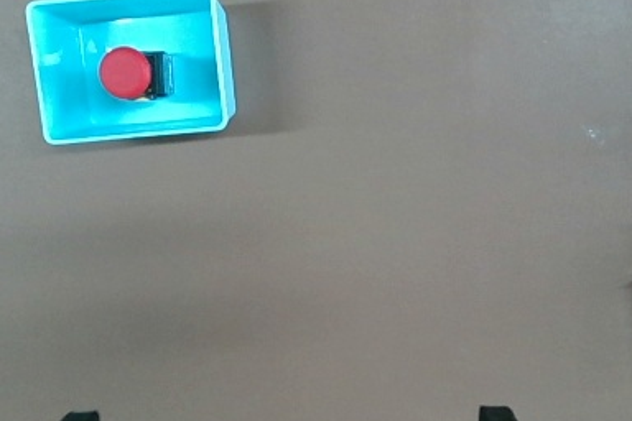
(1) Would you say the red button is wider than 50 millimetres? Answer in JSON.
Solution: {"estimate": false}
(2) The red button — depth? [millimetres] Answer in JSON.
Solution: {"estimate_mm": 468}
